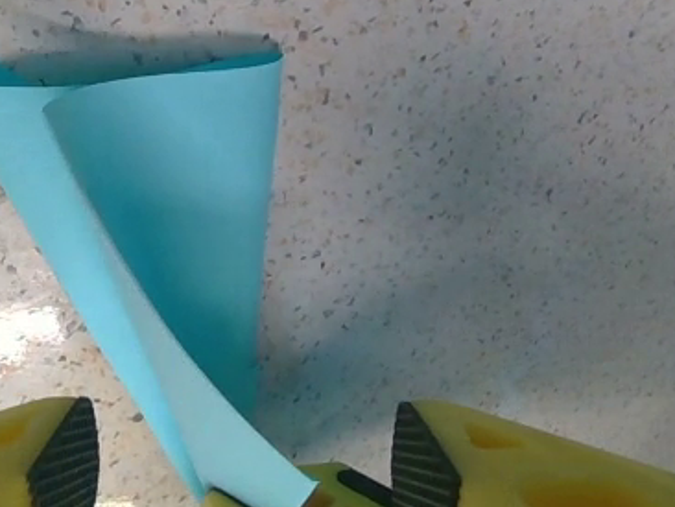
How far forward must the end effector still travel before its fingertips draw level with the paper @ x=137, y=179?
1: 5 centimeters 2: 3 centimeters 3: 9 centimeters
3

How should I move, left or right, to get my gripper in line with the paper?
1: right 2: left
2

